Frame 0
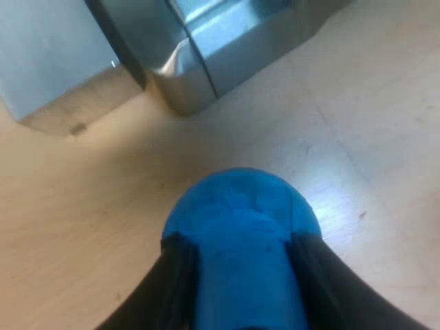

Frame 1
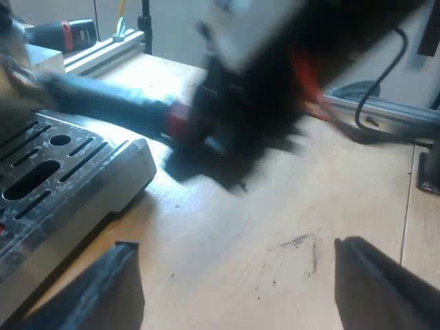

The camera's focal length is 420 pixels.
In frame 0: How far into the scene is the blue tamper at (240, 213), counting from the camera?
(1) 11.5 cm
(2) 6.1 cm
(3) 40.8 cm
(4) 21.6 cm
1
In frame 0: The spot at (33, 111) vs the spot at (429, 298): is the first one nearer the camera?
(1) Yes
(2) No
1
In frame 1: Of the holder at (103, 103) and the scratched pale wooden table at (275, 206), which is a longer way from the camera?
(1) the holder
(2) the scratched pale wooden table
2
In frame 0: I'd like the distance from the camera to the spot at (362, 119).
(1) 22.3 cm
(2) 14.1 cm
1
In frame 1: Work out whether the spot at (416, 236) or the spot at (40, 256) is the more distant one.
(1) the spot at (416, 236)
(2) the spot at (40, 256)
1
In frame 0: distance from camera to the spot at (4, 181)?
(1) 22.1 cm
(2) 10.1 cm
1
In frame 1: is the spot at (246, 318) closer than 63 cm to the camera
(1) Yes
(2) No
1
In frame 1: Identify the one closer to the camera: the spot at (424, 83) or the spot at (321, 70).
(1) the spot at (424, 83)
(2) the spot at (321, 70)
2
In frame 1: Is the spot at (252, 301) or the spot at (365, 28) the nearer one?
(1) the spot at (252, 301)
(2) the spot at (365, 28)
2
